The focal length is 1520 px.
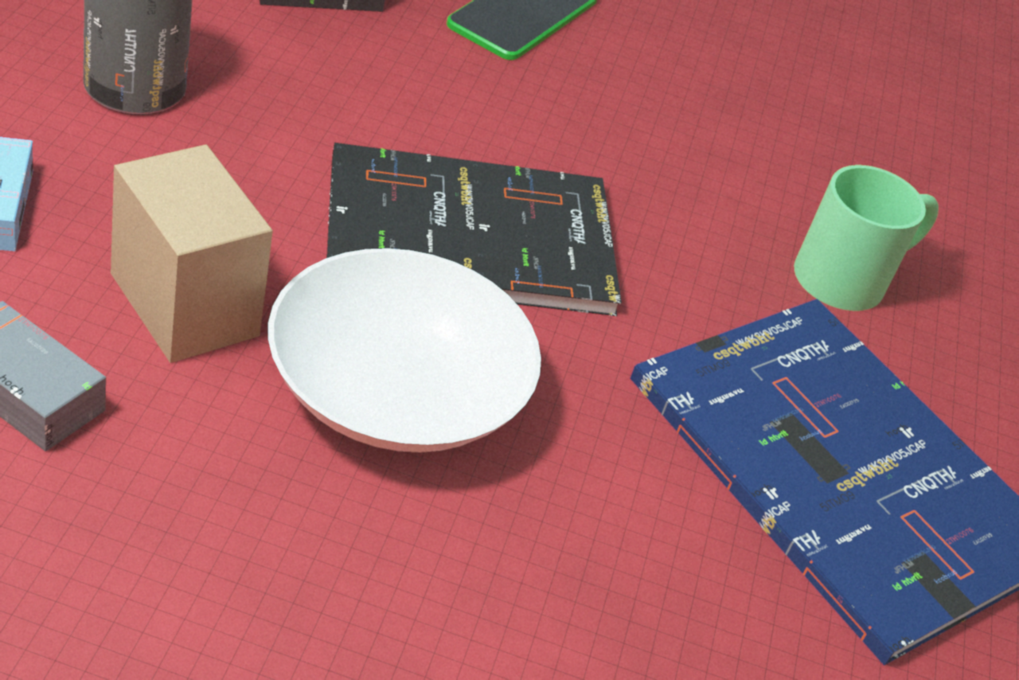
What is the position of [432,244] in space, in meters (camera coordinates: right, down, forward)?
(-0.053, -0.066, 1.047)

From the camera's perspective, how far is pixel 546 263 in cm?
105.7

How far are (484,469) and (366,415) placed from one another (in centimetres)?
8.0

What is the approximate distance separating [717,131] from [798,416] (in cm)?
32.8

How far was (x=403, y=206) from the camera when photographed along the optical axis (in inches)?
42.12

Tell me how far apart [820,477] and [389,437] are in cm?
28.3

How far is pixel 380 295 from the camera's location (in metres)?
0.990

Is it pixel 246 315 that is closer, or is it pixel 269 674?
pixel 269 674

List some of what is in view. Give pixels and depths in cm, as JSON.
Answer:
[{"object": "box", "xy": [189, 252], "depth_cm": 87.9}, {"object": "mug", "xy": [859, 246], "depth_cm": 107.0}]

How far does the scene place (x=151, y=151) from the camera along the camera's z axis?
42.42 inches

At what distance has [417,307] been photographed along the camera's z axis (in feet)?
3.263

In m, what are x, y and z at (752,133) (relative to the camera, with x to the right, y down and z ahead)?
(0.200, -0.170, 1.250)

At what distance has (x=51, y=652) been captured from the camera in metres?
0.778

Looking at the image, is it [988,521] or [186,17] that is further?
[186,17]

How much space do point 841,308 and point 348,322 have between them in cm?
37.0

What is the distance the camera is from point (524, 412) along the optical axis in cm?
96.9

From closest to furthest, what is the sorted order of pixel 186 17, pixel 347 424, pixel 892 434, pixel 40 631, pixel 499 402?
pixel 40 631, pixel 347 424, pixel 499 402, pixel 892 434, pixel 186 17

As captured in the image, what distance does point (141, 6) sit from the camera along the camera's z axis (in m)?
1.036
